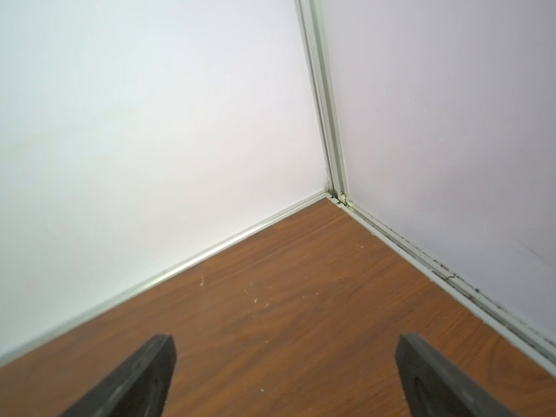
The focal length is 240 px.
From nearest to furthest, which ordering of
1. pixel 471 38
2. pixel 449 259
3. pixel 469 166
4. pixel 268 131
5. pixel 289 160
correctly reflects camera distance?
1. pixel 471 38
2. pixel 469 166
3. pixel 449 259
4. pixel 268 131
5. pixel 289 160

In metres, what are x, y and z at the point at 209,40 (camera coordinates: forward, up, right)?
(0.394, 0.254, -0.112)

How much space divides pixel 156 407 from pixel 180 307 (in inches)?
15.31

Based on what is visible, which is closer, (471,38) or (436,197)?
(471,38)

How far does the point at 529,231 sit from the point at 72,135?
58.8 centimetres

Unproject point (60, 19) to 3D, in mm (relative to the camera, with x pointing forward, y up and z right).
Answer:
(323, 236, -293)

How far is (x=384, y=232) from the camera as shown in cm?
41.8

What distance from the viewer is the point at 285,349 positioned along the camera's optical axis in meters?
0.307

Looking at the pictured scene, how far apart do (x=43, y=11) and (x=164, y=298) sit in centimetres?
43.3

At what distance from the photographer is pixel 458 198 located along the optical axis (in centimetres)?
28.6

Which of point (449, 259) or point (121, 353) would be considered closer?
point (449, 259)

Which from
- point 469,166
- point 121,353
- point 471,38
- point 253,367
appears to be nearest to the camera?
point 471,38

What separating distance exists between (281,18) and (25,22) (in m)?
0.361

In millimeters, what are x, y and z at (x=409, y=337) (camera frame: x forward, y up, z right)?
(87, -43, 47)

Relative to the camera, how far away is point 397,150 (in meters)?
0.350

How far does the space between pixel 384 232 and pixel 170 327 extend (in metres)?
0.388

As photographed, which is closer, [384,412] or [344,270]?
[384,412]

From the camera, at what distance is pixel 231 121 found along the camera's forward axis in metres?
0.455

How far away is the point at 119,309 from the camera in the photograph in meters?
0.469

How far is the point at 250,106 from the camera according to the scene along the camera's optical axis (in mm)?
457

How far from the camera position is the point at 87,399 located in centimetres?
6.5

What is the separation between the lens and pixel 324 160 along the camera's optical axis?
0.554m

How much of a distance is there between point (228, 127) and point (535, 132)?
1.329 ft
